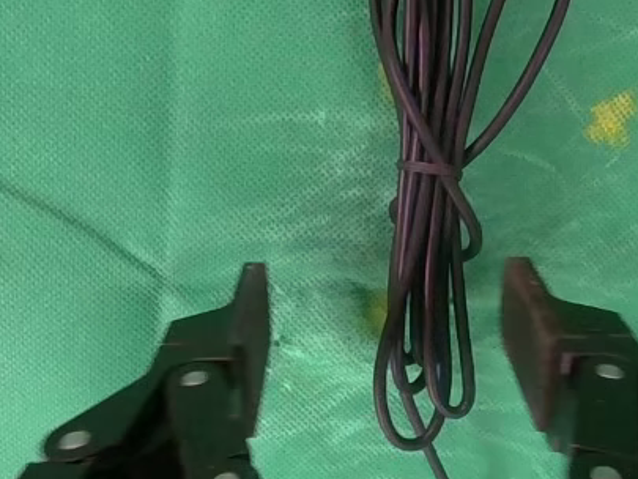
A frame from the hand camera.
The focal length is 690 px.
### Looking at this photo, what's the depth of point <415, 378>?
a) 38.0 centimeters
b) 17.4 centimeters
b)

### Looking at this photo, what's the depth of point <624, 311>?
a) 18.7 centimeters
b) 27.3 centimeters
a)

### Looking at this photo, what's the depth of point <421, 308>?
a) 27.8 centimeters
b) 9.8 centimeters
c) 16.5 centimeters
c)

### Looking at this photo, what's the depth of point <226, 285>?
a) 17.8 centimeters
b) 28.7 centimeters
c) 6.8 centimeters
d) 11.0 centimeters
a)

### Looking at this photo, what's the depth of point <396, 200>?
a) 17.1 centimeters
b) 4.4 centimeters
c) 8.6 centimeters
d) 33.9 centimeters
a)

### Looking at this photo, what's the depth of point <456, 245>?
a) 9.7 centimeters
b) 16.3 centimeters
b)

